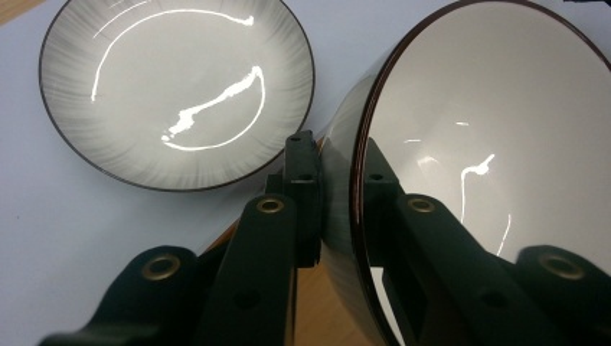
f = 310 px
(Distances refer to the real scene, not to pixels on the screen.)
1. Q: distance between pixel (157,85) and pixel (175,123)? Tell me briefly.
Pixel (157,85) and pixel (175,123) are 34 mm apart.
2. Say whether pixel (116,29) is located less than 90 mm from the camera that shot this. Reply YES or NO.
NO
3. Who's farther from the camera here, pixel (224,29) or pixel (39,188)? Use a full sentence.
Out of pixel (224,29) and pixel (39,188), the one further from the camera is pixel (224,29).
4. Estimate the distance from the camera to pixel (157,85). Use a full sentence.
Seen from the camera, pixel (157,85) lies at a depth of 235 mm.
